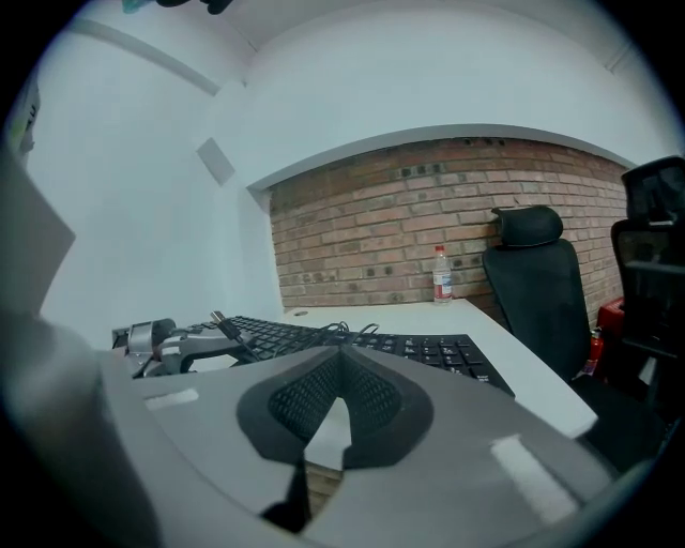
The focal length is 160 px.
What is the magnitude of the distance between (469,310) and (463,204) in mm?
453

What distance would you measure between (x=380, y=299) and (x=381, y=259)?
0.185 meters

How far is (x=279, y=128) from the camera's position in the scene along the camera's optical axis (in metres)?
0.604

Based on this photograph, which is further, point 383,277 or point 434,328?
point 383,277

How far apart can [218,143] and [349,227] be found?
33.26 inches

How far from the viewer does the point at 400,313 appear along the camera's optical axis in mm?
594

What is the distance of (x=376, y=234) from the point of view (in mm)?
720

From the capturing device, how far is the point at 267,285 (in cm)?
86.0

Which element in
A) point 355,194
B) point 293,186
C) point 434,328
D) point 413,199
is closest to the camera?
point 434,328

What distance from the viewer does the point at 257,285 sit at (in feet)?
2.641

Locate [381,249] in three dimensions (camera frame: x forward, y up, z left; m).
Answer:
(0.719, 0.097, -0.180)

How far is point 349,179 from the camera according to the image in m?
0.739

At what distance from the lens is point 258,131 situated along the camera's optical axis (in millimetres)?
616

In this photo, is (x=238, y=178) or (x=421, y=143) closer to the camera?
(x=421, y=143)

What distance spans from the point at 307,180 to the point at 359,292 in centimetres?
66.4

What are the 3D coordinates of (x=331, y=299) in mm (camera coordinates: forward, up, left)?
(821, -144, 55)

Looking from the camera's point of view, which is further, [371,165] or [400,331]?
[371,165]

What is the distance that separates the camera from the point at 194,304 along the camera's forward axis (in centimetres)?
61.1

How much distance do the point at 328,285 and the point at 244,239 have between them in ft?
1.636

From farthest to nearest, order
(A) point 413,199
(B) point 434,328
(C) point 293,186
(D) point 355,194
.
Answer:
(C) point 293,186
(D) point 355,194
(A) point 413,199
(B) point 434,328

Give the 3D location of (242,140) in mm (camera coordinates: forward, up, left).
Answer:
(641, 698, 531)

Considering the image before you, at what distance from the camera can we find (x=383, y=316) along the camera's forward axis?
1.950ft

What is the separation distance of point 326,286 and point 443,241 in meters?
0.591
